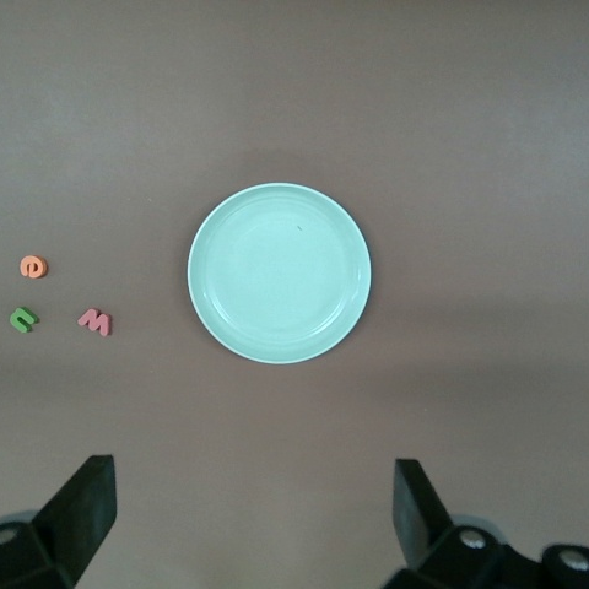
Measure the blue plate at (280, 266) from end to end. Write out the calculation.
Real span ≈ 19.7 cm
Edge pixels: (188, 273), (369, 273)
Span in pixels = 369 − 188 = 181 px
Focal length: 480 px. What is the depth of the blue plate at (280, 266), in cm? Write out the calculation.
Distance from the camera = focal length × real span / span in pixels = 480 × 19.7 / 181 = 52.2 cm
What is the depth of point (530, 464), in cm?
58.5
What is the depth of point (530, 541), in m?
0.606
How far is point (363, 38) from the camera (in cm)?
49.2
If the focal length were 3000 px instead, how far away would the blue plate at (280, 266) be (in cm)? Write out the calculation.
Distance from the camera = focal length × real span / span in pixels = 3000 × 19.7 / 181 = 326.5 cm
